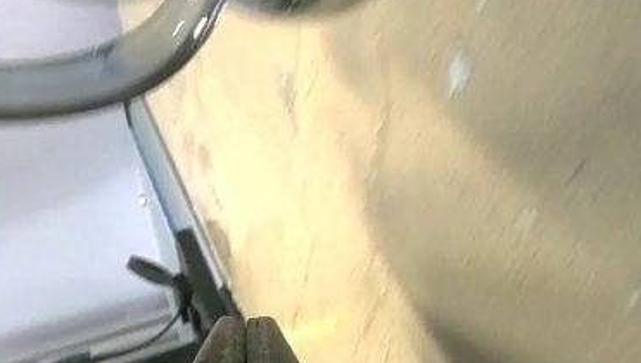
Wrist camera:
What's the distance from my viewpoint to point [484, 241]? 113 millimetres
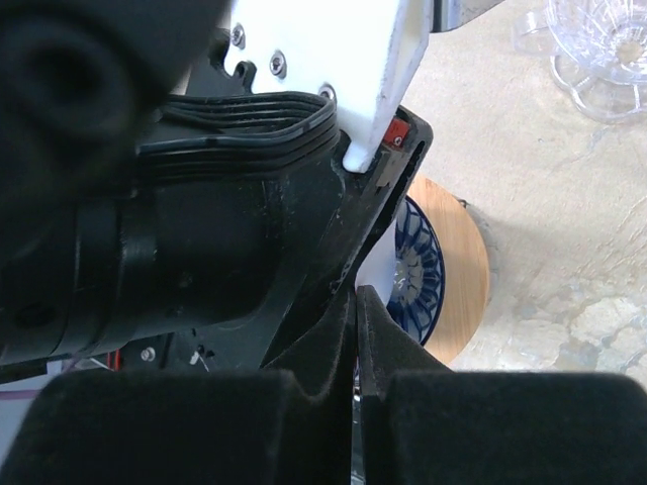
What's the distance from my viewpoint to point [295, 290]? 107 millimetres
